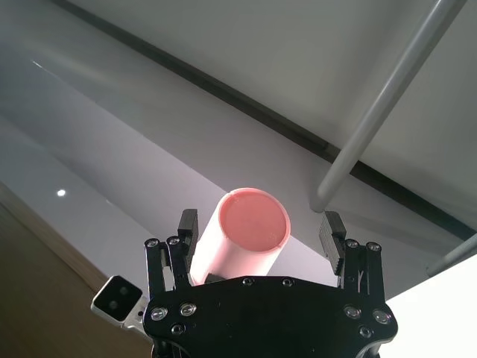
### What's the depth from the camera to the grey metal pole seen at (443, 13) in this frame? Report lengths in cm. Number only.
48.7

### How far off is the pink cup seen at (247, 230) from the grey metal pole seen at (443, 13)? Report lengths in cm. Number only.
54.0

